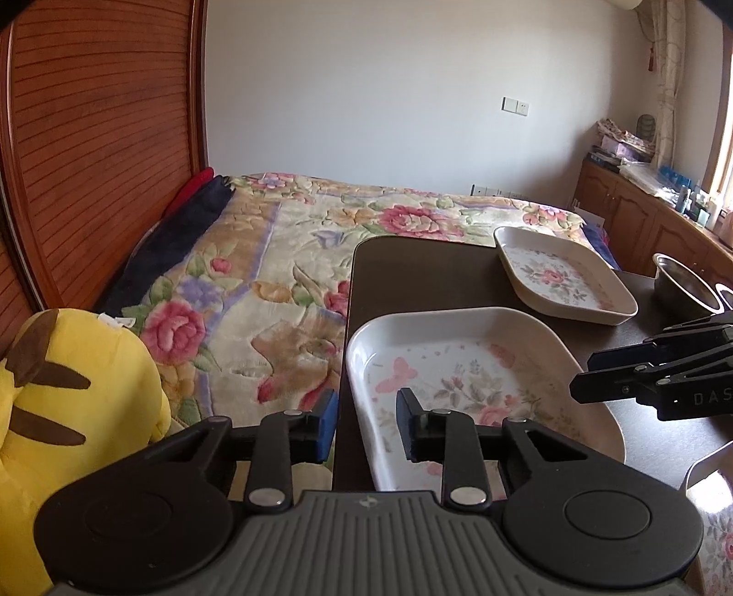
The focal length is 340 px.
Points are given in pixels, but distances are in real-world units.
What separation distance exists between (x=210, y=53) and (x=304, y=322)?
5.909 feet

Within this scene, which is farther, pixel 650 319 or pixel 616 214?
pixel 616 214

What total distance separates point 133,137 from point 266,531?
817 millimetres

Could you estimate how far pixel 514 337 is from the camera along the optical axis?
0.208 meters

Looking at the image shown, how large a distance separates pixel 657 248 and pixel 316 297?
165.8 centimetres

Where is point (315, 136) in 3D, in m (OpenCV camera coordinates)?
(-0.312, -1.027, 1.701)

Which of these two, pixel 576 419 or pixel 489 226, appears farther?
pixel 489 226

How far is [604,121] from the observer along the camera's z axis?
1.528 metres

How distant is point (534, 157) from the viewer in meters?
1.777

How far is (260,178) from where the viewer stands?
1.092 metres

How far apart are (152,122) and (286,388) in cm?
70.1

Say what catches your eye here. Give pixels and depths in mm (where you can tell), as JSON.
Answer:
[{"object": "slatted wooden headboard", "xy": [92, 161]}, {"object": "steel bowl", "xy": [683, 284]}, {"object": "yellow plush toy", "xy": [60, 404]}, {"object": "dark table", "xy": [426, 275], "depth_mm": 292}, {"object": "floral blanket", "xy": [321, 239], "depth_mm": 845}]

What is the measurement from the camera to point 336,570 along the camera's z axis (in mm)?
44

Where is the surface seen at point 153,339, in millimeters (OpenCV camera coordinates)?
(-335, 29, 450)

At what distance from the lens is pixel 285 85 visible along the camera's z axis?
149.2cm

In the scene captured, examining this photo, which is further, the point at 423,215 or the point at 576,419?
the point at 423,215

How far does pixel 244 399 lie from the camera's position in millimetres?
462

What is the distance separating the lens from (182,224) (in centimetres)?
68.8
